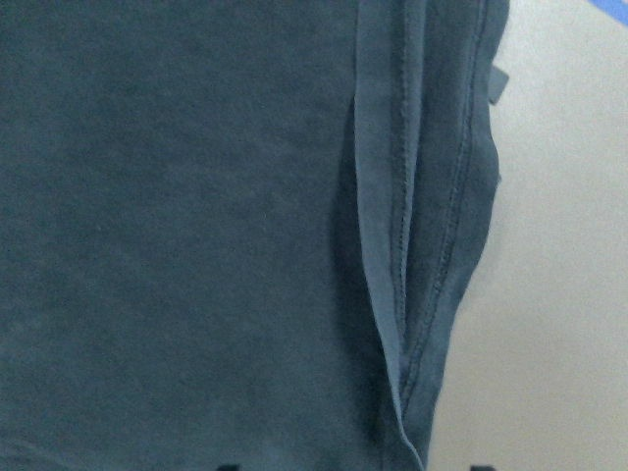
[request] Tell me the distance from the viewpoint to the surface at 330,425. Tell me briefly.
[reply] Roughly 0.211 meters.
[request] Which of the surface at 25,452 and the surface at 537,358 is at the greater distance from the camera? Tell me briefly.
[reply] The surface at 537,358, it's more distant.
[request] What is the distance between the camera and the surface at 198,248? Tell me briefly.
[reply] 0.193 meters.
[request] What distance separates the surface at 114,86 from the camera? Tell me briefly.
[reply] I'd estimate 0.192 meters.
[request] How far into the scene is the surface at 399,327, counting from the camera? Tell me briefly.
[reply] Close to 0.213 meters.
[request] Depth of the surface at 233,166 from the viewer? Tell me briefly.
[reply] Estimated at 0.200 meters.
